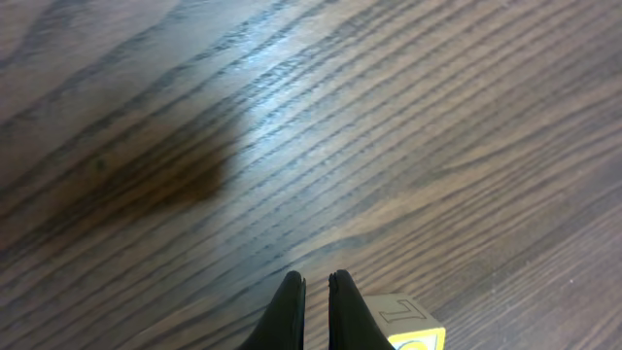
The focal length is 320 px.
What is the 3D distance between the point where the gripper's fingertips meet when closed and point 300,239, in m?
0.044

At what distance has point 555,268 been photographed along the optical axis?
0.197 meters

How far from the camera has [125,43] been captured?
106 millimetres

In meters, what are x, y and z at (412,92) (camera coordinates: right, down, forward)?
(0.046, -0.038, 0.143)

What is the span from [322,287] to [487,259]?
0.324 feet

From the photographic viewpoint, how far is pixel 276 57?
0.123 metres

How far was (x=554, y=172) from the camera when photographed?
181 millimetres

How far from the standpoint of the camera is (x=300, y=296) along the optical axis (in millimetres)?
80

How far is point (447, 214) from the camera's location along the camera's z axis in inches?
6.38

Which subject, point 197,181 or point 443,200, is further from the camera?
point 443,200

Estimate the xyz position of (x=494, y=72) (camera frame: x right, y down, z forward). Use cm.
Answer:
(9.0, -5.1, 15.5)

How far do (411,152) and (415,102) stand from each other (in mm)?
23

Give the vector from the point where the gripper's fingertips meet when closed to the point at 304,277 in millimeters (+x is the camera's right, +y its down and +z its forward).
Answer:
(-2, 12, 48)

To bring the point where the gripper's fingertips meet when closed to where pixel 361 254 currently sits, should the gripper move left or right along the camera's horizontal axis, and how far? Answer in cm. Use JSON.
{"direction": "right", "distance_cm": 2.4}

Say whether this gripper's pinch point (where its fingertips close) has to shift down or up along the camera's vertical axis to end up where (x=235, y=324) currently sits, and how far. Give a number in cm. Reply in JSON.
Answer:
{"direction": "down", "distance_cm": 3.1}

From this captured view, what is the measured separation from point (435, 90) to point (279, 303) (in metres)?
0.121

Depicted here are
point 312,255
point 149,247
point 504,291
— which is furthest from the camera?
point 504,291

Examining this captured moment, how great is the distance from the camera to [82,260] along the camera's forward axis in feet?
0.374

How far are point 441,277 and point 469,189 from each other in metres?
0.049

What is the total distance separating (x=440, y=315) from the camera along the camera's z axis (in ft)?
0.568

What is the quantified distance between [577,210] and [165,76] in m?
0.238

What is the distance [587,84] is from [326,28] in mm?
158

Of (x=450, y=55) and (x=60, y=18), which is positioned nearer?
(x=60, y=18)

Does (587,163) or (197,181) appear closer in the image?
(197,181)

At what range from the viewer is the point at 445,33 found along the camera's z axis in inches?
5.64

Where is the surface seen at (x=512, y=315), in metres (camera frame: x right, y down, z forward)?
(0.123, 0.086, 0.192)

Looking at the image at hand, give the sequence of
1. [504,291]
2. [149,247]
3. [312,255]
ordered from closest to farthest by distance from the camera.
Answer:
[149,247]
[312,255]
[504,291]
